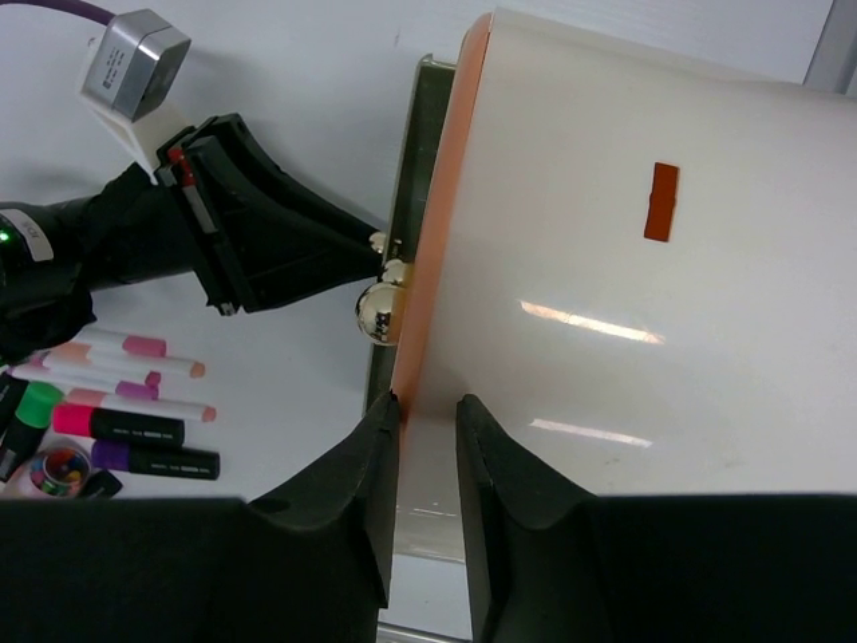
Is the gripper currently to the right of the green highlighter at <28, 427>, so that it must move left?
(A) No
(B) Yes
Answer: B
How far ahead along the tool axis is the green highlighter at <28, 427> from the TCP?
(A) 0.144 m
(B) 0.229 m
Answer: A
